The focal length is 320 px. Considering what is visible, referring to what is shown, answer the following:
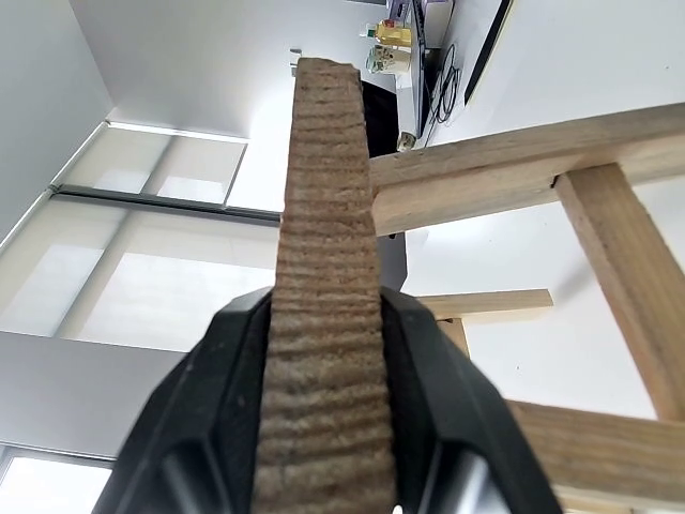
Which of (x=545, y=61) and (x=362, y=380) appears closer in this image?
(x=362, y=380)

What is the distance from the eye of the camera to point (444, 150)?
0.120m

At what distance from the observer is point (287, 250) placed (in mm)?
83

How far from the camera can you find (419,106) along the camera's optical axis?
809mm

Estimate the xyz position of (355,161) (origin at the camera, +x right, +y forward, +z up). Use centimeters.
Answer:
(0.7, 9.8, 3.5)

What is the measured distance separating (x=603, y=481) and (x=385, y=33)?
1.264 meters

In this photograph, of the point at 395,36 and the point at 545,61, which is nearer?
the point at 545,61

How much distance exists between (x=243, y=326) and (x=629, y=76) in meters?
0.360

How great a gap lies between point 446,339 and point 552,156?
9.5 centimetres

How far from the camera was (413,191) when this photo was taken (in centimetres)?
11.7

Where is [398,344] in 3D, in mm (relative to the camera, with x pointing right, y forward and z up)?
(13, 66, -14)

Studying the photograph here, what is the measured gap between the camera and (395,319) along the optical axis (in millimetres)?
70

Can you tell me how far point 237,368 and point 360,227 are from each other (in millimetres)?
48

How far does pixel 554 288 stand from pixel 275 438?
33.4 centimetres

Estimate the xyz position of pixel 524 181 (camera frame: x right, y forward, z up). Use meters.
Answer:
(0.073, 0.124, 0.036)

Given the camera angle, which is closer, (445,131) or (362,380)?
(362,380)

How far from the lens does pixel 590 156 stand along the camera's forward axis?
0.396ft

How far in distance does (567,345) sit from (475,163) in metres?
0.253

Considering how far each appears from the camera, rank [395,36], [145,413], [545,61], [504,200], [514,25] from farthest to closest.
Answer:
[395,36] → [514,25] → [545,61] → [504,200] → [145,413]

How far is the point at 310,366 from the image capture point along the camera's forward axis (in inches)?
2.73

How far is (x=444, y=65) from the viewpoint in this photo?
744 mm

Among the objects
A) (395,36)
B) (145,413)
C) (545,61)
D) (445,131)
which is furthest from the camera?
(395,36)

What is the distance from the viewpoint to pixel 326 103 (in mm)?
112
